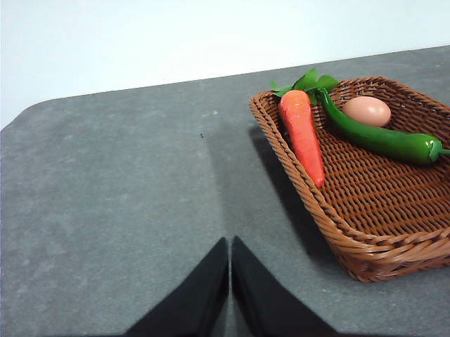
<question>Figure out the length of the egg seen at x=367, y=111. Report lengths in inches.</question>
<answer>2.2 in</answer>
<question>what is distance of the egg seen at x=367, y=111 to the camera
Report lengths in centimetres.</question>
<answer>39.4 cm</answer>
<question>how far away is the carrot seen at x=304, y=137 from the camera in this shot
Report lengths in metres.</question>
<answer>0.349 m</answer>
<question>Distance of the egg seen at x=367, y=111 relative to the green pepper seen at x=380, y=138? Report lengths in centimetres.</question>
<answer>5.6 cm</answer>
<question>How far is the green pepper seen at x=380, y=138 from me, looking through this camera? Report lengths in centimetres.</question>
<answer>35.3 cm</answer>
